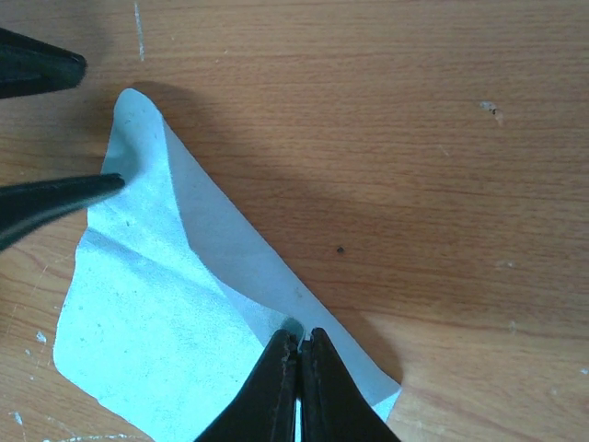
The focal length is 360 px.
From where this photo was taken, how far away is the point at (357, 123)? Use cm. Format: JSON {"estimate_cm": 11.8}
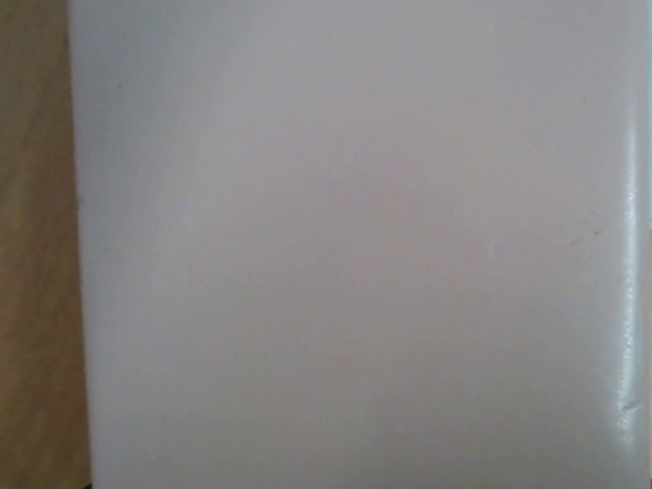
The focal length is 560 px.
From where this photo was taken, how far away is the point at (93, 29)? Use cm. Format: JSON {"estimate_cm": 6.8}
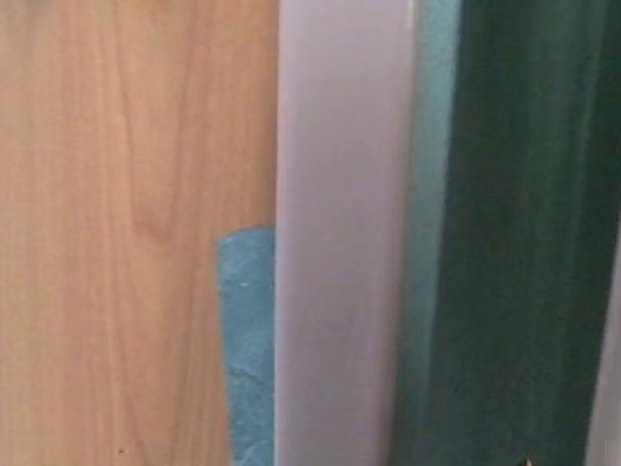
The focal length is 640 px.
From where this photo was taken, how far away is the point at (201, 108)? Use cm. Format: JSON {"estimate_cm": 23.1}
